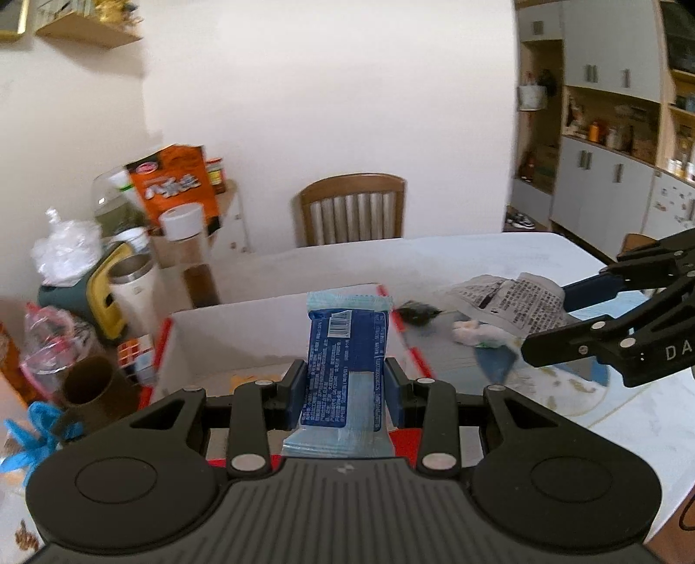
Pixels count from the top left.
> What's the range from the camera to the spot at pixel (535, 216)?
2690 millimeters
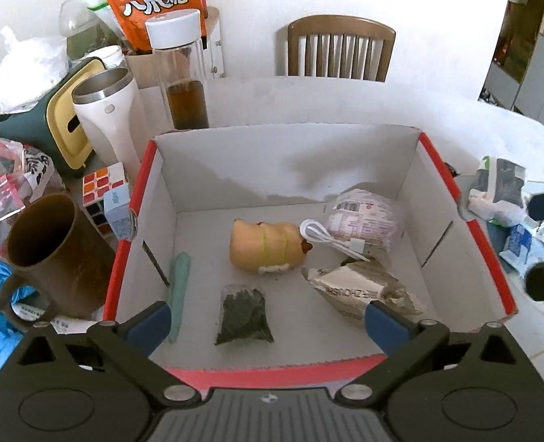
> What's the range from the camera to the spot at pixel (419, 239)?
301 millimeters
